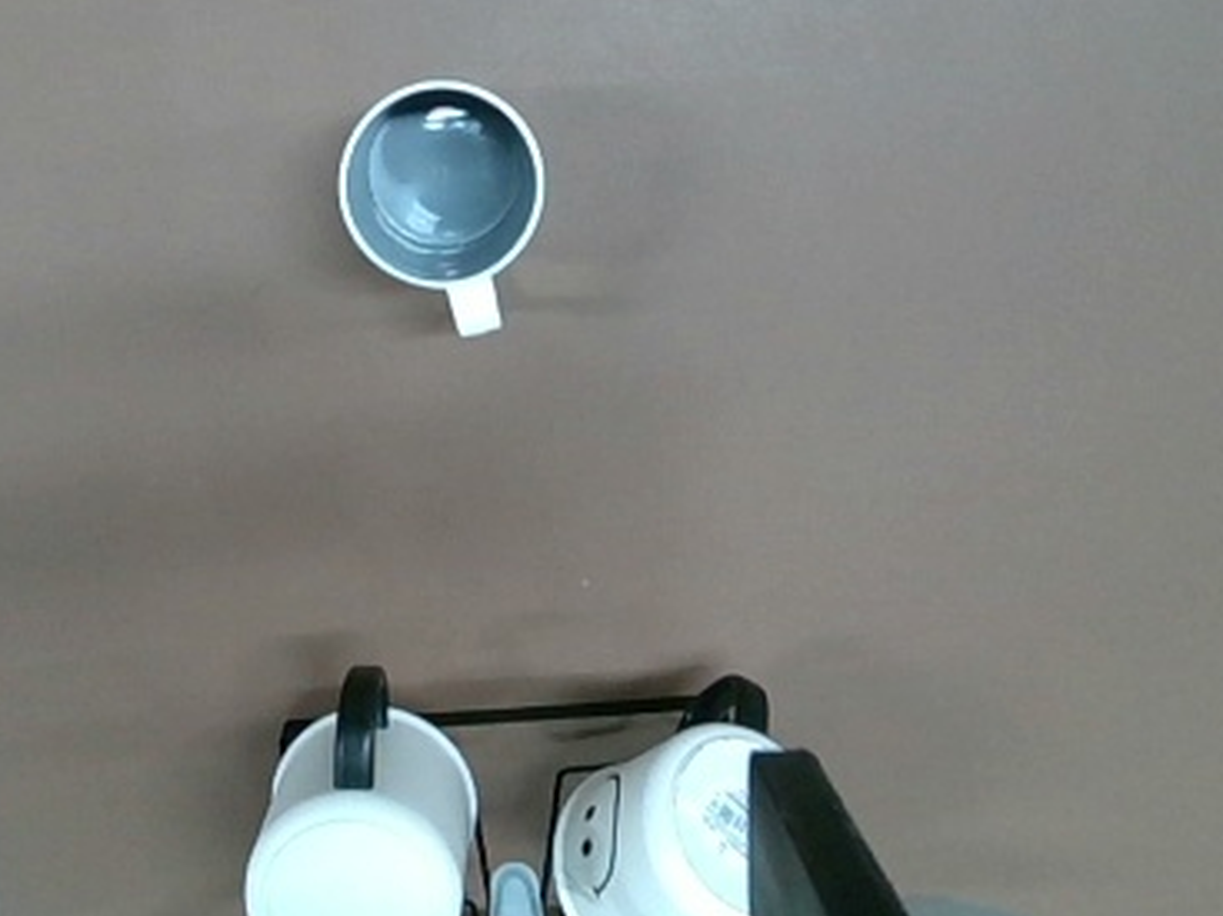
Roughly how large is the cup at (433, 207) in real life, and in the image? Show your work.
Actual size ≈ 9.2 cm
Opposite edges: (406, 282), (477, 88)
Size in the image = √((477 − 406)² + (282 − 88)²) = 207 px
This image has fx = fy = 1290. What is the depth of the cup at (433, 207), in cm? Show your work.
Depth = focal length × actual size ÷ size in the image = 1290 × 9.2 ÷ 207 = 57.3 cm
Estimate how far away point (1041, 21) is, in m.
0.591
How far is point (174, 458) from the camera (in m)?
0.639
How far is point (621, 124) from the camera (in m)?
0.605
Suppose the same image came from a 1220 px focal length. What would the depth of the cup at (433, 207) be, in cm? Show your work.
Depth = focal length × actual size ÷ size in the image = 1220 × 9.2 ÷ 207 = 54.2 cm
